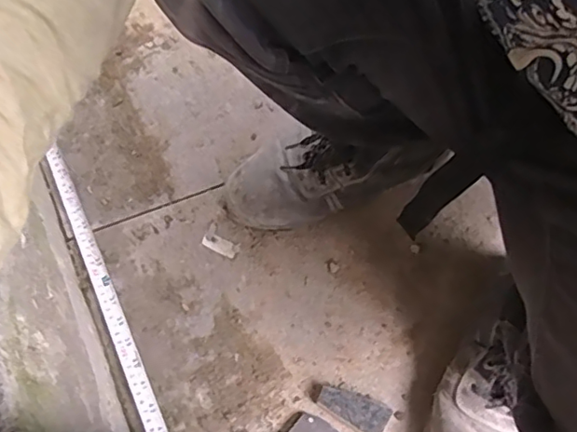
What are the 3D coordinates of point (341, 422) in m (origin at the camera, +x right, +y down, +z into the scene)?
(0.056, 0.227, 0.598)

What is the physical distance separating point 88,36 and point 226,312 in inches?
16.39

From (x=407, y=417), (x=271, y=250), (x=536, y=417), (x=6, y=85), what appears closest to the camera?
(x=6, y=85)

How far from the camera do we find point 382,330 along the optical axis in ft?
2.109

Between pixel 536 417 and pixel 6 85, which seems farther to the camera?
pixel 536 417

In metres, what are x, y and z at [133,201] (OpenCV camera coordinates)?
(-0.192, -0.017, 0.672)

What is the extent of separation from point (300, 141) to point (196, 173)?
139mm

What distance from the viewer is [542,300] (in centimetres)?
30.5

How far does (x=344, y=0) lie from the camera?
1.065 feet

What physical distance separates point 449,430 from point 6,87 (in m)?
0.511

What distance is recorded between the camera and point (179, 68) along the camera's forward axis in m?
0.755

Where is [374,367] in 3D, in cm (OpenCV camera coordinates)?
(9.5, 17.3, 62.6)

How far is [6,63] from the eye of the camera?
0.220m

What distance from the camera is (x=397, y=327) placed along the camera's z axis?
0.645 m

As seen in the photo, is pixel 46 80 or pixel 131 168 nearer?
pixel 46 80

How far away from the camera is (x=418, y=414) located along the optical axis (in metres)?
0.608

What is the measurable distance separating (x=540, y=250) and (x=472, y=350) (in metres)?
0.262

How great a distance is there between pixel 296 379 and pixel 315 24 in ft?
1.340

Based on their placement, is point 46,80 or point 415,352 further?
point 415,352

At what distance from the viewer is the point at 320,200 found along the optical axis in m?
0.640

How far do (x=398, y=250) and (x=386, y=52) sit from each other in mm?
356

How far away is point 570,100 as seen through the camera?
32.5cm

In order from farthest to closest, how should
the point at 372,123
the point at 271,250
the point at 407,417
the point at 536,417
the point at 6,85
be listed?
the point at 271,250
the point at 407,417
the point at 372,123
the point at 536,417
the point at 6,85
